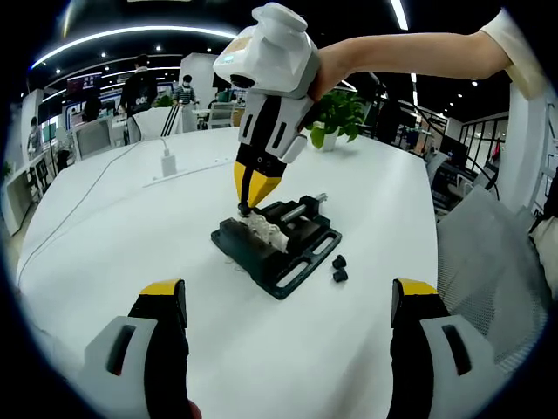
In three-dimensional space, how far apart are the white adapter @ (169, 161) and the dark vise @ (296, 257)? 37.5 centimeters.
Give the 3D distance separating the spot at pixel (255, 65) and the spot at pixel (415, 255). 34.5 centimeters.
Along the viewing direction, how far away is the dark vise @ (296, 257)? 22.6 centimeters.
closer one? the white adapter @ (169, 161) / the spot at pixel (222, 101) The white adapter @ (169, 161).
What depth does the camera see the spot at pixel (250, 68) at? 10.0 centimeters.
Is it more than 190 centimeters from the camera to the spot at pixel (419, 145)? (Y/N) Y.
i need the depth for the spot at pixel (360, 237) 28.7 centimeters.
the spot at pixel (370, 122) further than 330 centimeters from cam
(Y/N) N.
